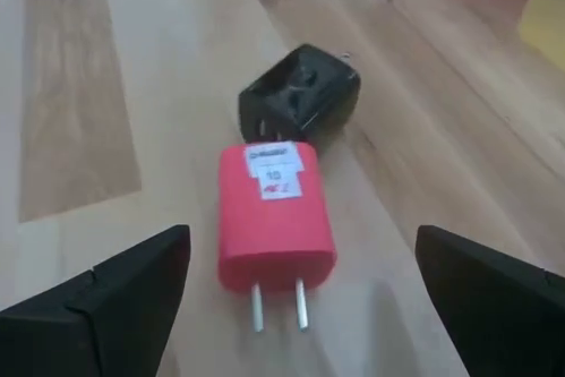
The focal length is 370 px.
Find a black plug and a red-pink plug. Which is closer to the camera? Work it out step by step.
Black plug: pixel (300, 92), depth ≈ 13.4 cm
Red-pink plug: pixel (275, 213), depth ≈ 10.3 cm
Comparison: 10.3 < 13.4
Answer: red-pink plug
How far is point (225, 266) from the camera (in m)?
0.10
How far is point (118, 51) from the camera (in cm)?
19.3
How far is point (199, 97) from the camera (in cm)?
17.6
